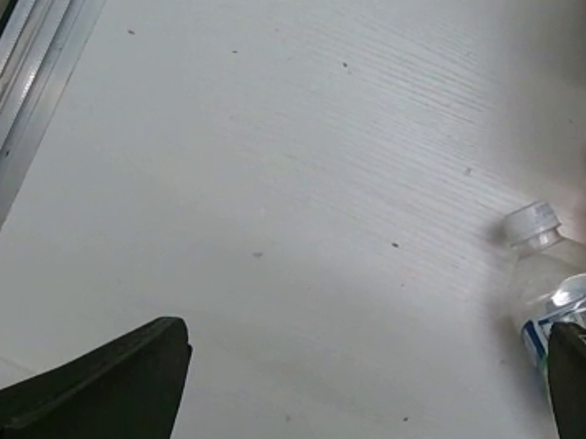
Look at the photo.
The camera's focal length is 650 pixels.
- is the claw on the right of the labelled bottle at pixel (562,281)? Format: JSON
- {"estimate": false}
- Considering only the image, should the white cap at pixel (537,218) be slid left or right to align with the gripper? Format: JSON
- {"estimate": "left"}
